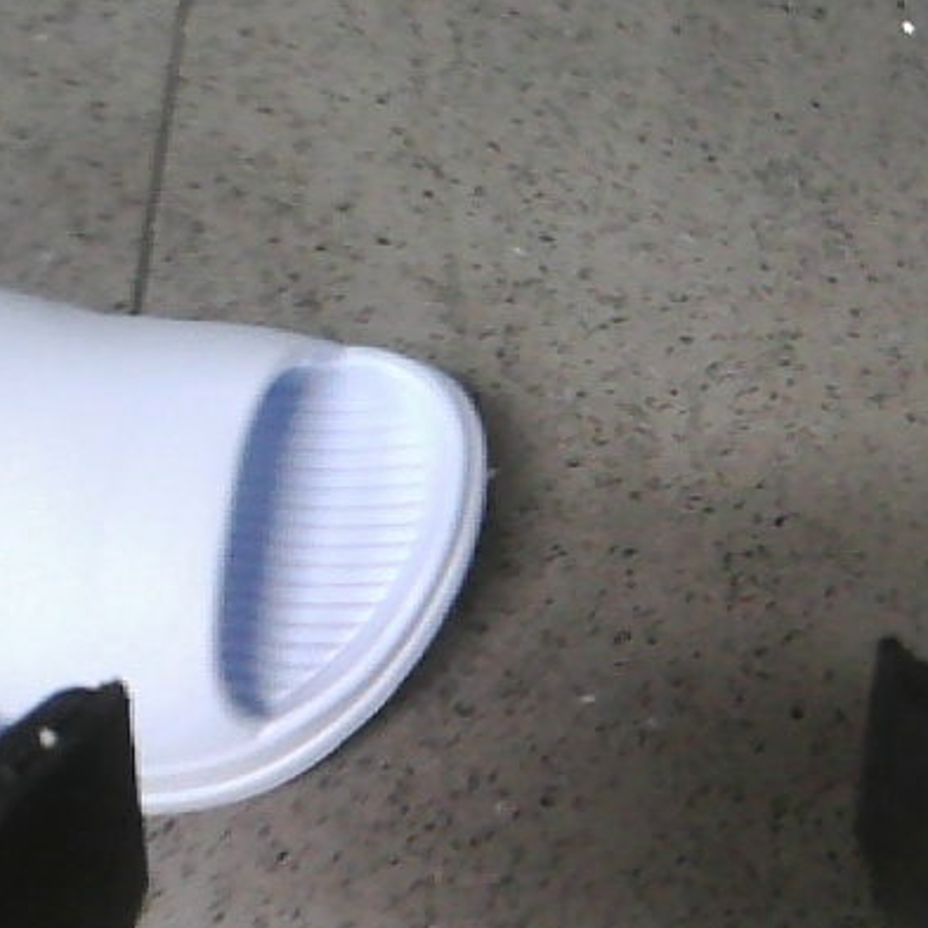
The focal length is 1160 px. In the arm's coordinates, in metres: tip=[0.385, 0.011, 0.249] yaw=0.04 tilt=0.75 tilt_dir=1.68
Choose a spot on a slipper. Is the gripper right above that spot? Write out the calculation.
Slipper: at (5, 497)
Going straight down, the gripper lands at: (552, 846)
Gap right in the picture ≈ -0.100 m
Gap up in the picture ≈ 0.062 m
Picture right, in the arm's axes = (cos(yaw), sin(yaw)) = (cos(0.04), sin(0.04)) = (0.999, 0.040)
Picture up, in the arm's axes = (-sin(yaw), cos(yaw)) = (-0.040, 0.999)
Move = gap right * picture right + gap up * picture up = -0.100 * (0.999, 0.040) + 0.062 * (-0.040, 0.999) = (-0.102, 0.058) m
Goal = tip + move = (0.385, 0.011) + (-0.102, 0.058) = (0.283, 0.069) m
Length of the move = sqrt((-0.102)^2 + 0.058^2) = 0.117 m
Lined up (within 0.02 m)? 0.117 >= 0.02, so no
